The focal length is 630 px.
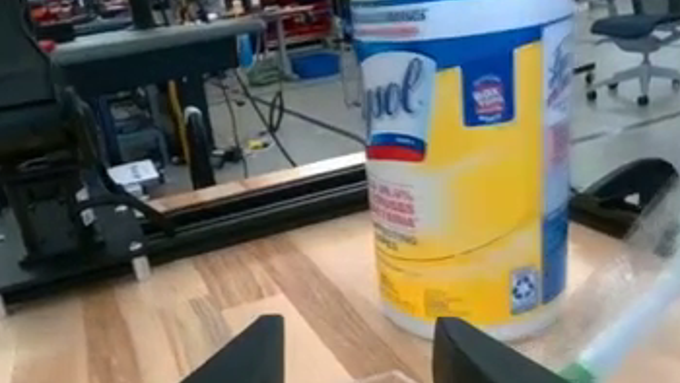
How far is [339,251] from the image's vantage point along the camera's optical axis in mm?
479

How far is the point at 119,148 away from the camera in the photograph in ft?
11.699

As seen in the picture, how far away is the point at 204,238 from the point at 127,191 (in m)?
0.086

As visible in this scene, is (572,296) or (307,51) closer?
(572,296)

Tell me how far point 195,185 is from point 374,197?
113.0cm

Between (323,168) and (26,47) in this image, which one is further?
(323,168)

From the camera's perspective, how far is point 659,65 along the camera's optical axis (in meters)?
4.870

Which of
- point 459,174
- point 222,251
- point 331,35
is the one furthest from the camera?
point 331,35

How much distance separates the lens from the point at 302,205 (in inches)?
21.15

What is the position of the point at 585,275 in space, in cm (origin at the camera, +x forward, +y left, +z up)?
(40.3, -15.3, -5.3)

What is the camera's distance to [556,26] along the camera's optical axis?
0.300 meters

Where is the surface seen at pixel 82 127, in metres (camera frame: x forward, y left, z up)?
(0.444, 0.185, 0.046)

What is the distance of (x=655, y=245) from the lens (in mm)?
118

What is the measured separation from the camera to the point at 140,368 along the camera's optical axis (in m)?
0.352

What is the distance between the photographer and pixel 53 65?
43.6 cm

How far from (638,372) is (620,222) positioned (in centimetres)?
16.5

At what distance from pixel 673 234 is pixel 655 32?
462.2 centimetres

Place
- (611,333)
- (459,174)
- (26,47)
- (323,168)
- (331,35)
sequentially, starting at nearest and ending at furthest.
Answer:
(611,333)
(459,174)
(26,47)
(323,168)
(331,35)

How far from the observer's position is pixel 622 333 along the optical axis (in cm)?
12.6

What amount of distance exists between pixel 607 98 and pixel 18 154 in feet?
14.964

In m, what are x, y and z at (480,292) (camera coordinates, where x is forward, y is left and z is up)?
(0.325, -0.071, -0.052)

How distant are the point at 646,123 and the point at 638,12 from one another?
0.941 m
